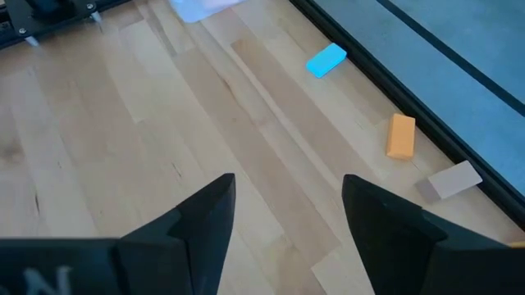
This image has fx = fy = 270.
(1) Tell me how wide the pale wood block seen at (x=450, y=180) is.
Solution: 3.0 centimetres
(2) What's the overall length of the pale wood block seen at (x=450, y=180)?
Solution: 6.9 centimetres
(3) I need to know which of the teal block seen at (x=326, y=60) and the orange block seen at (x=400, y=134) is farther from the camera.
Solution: the teal block
